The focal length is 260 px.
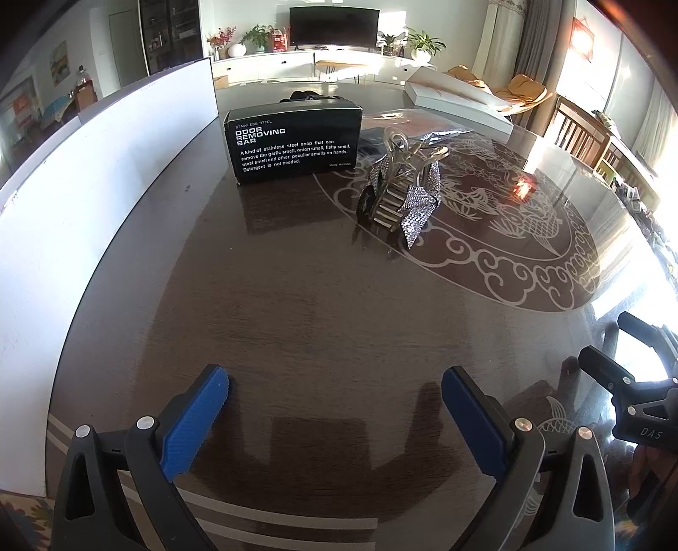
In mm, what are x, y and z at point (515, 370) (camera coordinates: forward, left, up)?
(116, -103, -43)

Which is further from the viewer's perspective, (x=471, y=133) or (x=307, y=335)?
(x=471, y=133)

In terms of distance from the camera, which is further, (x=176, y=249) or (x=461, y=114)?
(x=461, y=114)

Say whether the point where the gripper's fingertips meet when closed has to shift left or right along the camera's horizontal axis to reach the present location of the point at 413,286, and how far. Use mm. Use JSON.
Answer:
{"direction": "right", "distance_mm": 46}

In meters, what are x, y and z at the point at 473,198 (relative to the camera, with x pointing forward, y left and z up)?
(0.196, -0.125, 0.085)

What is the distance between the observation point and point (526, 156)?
28.9 centimetres

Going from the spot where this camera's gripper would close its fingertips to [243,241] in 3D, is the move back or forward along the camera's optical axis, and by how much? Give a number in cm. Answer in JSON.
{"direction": "forward", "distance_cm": 2.5}

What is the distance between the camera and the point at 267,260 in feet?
0.485

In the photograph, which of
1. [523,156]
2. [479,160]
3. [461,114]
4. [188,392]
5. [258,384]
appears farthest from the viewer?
[461,114]

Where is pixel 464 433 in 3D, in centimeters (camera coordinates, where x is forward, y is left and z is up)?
(8.2, -5.1, -5.5)

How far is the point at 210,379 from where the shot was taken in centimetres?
9.3

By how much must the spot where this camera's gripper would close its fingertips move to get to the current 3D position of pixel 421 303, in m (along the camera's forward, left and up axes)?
(0.006, -0.049, 0.029)

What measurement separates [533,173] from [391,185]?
0.940 feet

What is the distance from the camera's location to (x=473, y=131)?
306 millimetres

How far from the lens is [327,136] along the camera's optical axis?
0.170 metres

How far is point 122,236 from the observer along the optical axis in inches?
6.22

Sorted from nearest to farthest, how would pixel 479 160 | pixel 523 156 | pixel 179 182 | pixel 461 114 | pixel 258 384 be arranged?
pixel 258 384 < pixel 179 182 < pixel 479 160 < pixel 523 156 < pixel 461 114

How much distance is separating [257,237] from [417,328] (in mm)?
110

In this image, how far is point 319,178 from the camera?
0.194m

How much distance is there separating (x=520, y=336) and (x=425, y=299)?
68mm

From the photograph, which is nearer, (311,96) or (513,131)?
(311,96)

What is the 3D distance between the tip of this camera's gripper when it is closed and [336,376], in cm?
1.6

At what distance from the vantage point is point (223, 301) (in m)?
0.132

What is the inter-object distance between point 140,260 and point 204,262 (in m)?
0.056

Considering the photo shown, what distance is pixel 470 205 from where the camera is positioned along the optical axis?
190mm

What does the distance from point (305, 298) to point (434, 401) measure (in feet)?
0.272
